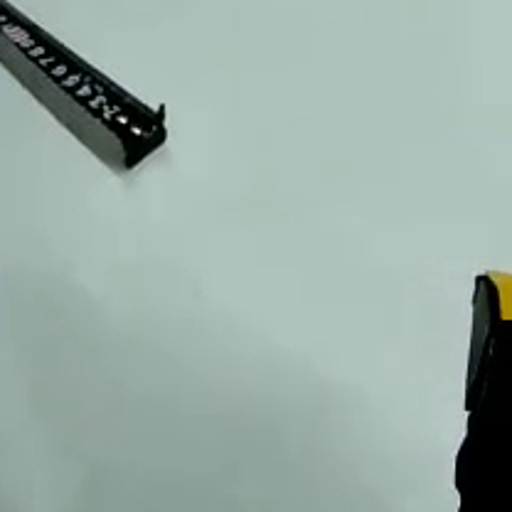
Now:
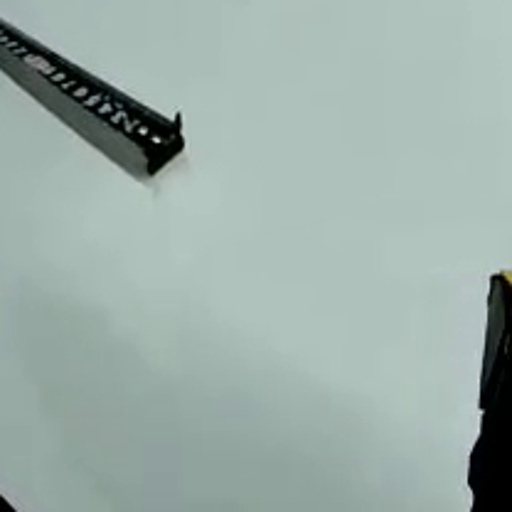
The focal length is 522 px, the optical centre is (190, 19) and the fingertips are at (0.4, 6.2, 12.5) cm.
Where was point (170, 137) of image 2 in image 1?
[151, 128]
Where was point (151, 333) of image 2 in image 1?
[136, 324]
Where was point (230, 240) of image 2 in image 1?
[210, 240]
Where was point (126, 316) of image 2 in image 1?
[111, 306]
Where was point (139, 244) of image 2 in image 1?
[118, 236]
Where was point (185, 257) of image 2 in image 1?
[162, 257]
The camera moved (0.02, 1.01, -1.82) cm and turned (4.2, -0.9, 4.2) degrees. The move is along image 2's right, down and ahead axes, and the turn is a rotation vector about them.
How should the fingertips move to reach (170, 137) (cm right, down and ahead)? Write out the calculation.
Match in image 1: (151, 128)
Lens distortion: small
With the camera's turn undone = (151, 128) rotated by (-4.2, 0.9, -4.2) degrees = (168, 171)
Disparity in y = 171 - 137 = 34 px
Pixels from centre = 171 - 19 = 152 px
Depth = (focal length × move down - pixels from centre × move ahead) / disparity = (522 × 1.01 - 152 × (-1.82)) / 34 = (527.22 - (-276.64)) / 34 = 803.86 / 34 = 23.6 cm
Right of the camera = (x - centre x) × depth / focal length = (170 - 190) × 23.6 / 522 = -0.9 cm
Down from the camera = (y - centre y) × depth / focal length = (137 - 19) × 23.6 / 522 = 5.3 cm
From the fingertips = (right, down, depth) - fingertips = (-0.9, 5.3, 23.6) - (0.4, 6.2, 12.5) = (-1.3, -0.9, 11.1) cm
Between the fingers? no
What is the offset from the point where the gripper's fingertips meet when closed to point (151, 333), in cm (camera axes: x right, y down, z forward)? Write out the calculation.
Match in image 1: (136, 324)
Lens distortion: too large to triangulate
Depth ≈ 16.9 cm
Right of the camera ≈ -1.5 cm
Down from the camera ≈ 11.7 cm
From the fingertips = (right, down, depth) - fingertips = (-1.5, 11.7, 16.9) - (0.4, 6.2, 12.5) = (-1.9, 5.5, 4.4) cm
Between the fingers? no
